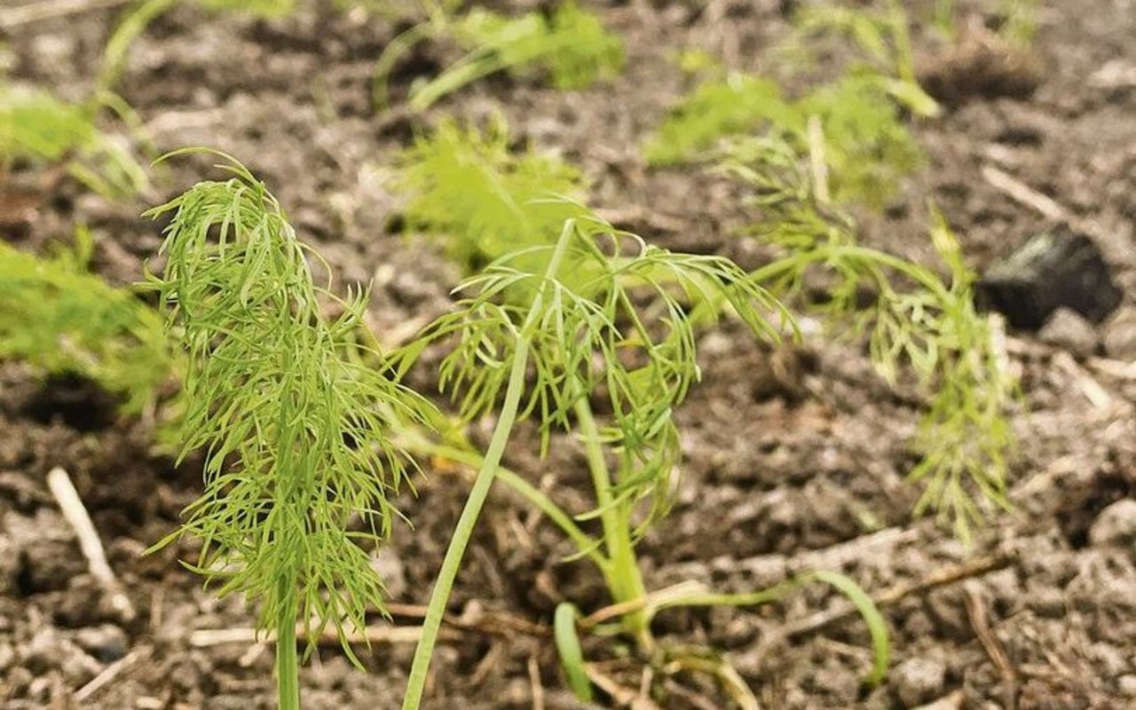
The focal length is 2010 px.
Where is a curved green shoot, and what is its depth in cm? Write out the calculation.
Position in the image: (897, 327)
Edge pixels: (758, 140), (1006, 504)
Span in pixels = sqrt((1006 - 758)**2 + (504 - 140)**2) = 440 px
Actual span ~ 8.8 cm
Depth = focal length * actual span / span in pixels = 2010 * 8.8 / 440 = 40.2 cm
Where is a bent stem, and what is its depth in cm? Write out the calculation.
Position in the image: (616, 532)
Edge pixels: (582, 398), (645, 650)
Span in pixels = sqrt((645 - 582)**2 + (650 - 398)**2) = 260 px
Actual span ~ 4.8 cm
Depth = focal length * actual span / span in pixels = 2010 * 4.8 / 260 = 37.1 cm
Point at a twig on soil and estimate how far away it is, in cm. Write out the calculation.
Position in the image: (899, 593)
Edge pixels: (769, 641), (1013, 556)
Span in pixels = sqrt((1013 - 769)**2 + (641 - 556)**2) = 258 px
Actual span ~ 4.9 cm
Depth = focal length * actual span / span in pixels = 2010 * 4.9 / 258 = 38.2 cm
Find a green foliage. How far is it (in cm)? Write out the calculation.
Position in the image: (276, 412)
Edge pixels: (226, 157), (353, 657)
Span in pixels = sqrt((353 - 226)**2 + (657 - 157)**2) = 516 px
Actual span ~ 7.7 cm
Depth = focal length * actual span / span in pixels = 2010 * 7.7 / 516 = 30.0 cm
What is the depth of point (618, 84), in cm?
54.3
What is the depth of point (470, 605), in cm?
38.5
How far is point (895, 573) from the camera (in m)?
0.387
